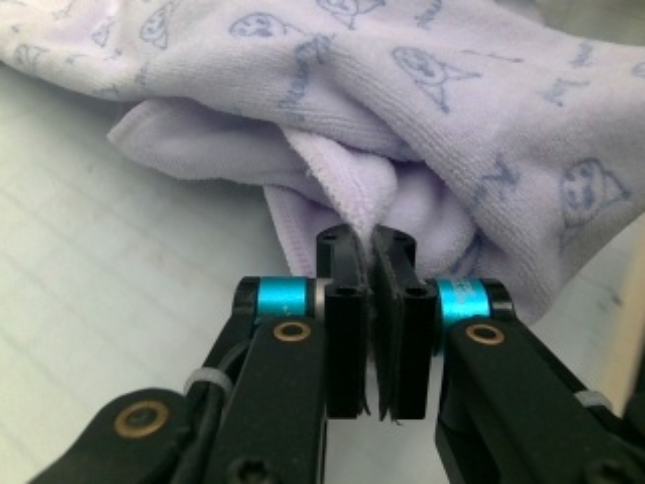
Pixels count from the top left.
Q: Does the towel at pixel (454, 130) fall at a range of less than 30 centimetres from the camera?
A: yes
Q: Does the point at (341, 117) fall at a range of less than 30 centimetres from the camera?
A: yes
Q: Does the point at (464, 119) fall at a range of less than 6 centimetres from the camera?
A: no
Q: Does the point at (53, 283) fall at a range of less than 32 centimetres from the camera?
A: yes
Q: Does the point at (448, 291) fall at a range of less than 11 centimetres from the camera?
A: yes
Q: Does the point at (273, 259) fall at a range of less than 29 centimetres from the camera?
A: yes
